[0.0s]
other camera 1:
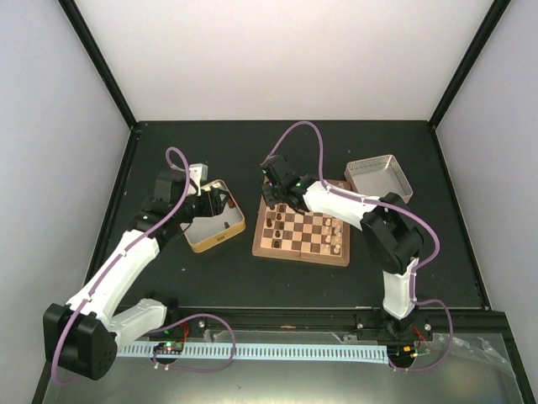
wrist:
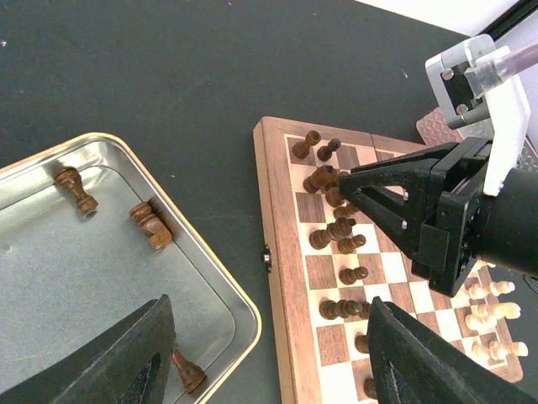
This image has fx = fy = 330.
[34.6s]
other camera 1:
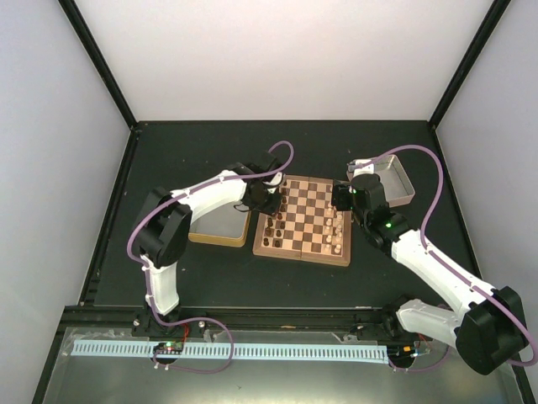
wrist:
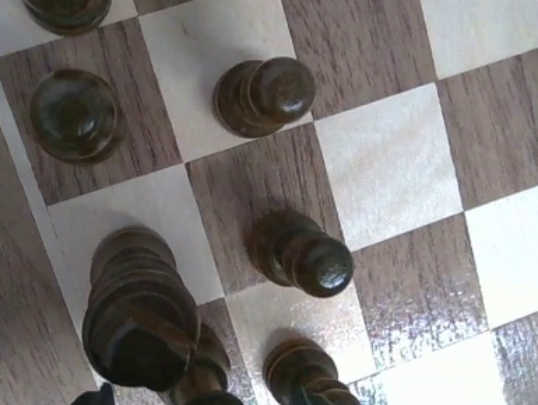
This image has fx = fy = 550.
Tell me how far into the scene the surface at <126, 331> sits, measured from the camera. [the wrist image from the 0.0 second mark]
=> Roughly 70 mm.
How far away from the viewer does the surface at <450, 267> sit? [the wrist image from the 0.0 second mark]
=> The camera is 176 mm from the surface at <450, 267>.
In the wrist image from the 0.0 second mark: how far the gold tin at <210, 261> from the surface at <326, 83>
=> Around 305 mm.
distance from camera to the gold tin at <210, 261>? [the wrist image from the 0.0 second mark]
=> The depth is 234 mm.
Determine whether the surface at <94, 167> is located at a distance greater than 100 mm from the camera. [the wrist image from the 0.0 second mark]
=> yes
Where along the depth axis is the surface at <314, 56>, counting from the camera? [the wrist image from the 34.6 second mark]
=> Depth: 120 mm.
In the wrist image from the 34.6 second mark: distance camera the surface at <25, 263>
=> I'd estimate 108 mm.
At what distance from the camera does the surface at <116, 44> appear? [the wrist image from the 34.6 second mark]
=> It's about 109 mm away.
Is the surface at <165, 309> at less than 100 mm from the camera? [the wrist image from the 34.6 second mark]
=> yes
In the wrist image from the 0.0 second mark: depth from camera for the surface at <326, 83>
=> The surface at <326, 83> sits about 434 mm away.
